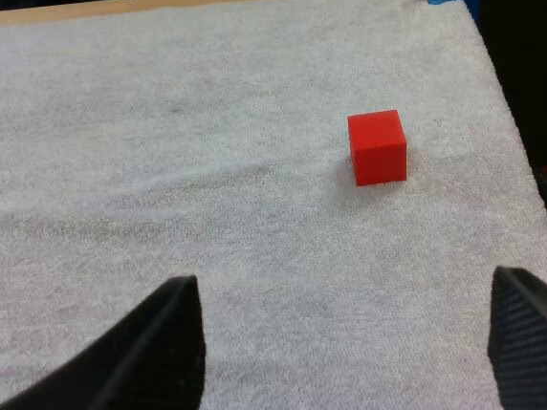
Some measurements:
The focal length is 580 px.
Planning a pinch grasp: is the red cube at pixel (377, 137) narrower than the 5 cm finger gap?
Yes

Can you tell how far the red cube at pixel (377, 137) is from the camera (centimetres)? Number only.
43.2

